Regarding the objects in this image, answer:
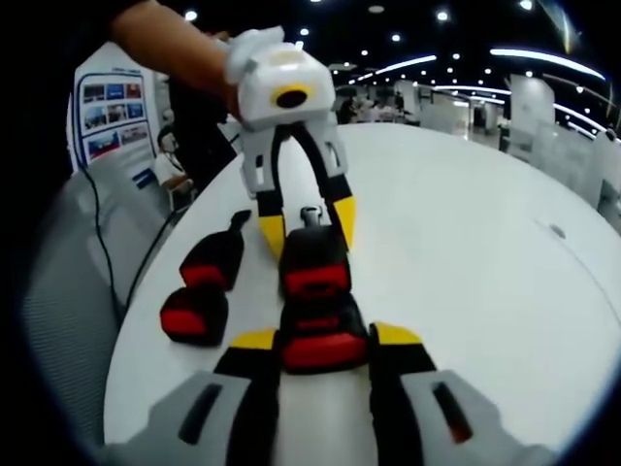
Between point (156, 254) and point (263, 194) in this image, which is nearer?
point (263, 194)

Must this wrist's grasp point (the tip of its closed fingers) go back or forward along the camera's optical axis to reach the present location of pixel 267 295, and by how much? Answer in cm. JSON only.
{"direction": "forward", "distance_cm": 3.4}

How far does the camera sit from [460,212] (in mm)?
227

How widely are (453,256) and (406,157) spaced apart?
361mm

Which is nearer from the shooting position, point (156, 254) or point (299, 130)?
point (299, 130)

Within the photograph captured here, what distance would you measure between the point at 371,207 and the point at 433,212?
84mm

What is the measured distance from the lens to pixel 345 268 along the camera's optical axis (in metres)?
0.137

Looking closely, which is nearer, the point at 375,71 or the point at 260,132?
the point at 260,132

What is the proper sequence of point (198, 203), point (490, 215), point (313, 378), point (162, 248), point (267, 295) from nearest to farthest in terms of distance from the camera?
1. point (313, 378)
2. point (267, 295)
3. point (490, 215)
4. point (162, 248)
5. point (198, 203)

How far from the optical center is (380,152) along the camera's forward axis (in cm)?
49.4

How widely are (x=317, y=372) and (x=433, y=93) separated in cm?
629.4

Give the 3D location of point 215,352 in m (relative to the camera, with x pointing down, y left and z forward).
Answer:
(0.082, 0.072, 0.116)

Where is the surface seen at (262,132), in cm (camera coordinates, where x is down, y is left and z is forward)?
(-8.8, 4.6, 15.0)

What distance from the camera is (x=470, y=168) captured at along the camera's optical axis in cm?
36.8

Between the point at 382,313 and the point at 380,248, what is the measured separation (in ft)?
0.245

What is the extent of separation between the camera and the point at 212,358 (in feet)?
0.368

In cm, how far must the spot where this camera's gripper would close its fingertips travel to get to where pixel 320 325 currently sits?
2.6

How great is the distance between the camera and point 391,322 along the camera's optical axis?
125 mm

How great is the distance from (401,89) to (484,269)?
607.1 cm

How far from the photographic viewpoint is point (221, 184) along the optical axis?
1.448 ft

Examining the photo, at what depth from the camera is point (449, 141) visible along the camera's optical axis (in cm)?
67.0

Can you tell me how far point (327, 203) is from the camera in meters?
0.182

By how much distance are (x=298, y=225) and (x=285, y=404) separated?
0.189 metres

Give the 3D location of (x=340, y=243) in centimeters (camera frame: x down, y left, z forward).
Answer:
(0.4, -1.7, 15.8)

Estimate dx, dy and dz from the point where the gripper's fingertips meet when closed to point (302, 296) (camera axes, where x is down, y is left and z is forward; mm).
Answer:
(-24, 14, 5)

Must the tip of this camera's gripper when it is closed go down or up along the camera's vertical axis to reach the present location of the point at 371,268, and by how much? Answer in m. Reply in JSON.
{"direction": "up", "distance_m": 0.036}

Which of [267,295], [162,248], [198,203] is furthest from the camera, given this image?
[198,203]
